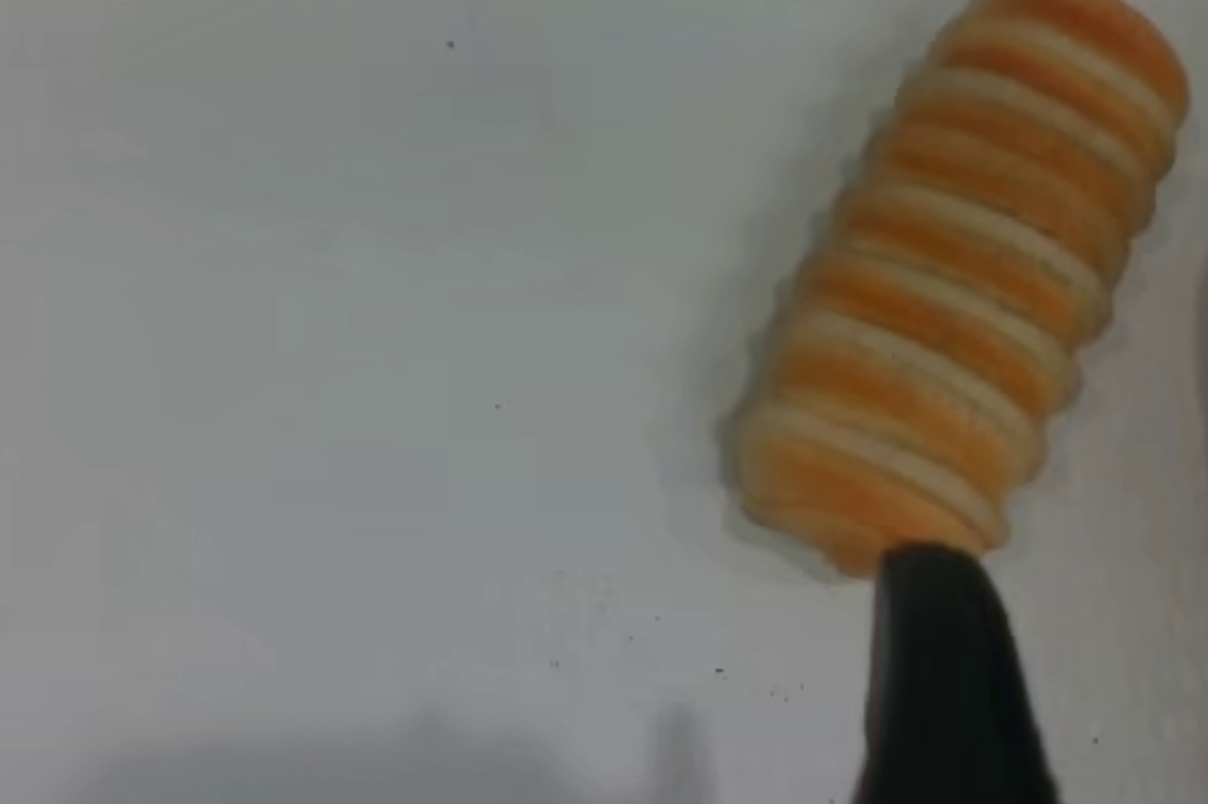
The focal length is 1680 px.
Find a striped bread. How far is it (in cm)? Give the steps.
Location: (961, 276)
Endpoints: (835, 213), (1090, 336)
Span in pixels = sqrt((1090 - 835)^2 + (336 - 213)^2) = 283 px
Actual span ≈ 5.4 cm
Distance from the camera = focal length * actual span / span in pixels = 1680 * 5.4 / 283 = 32.1 cm
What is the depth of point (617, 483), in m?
0.34
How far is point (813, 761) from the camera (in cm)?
32.0
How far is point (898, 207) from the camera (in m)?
0.31
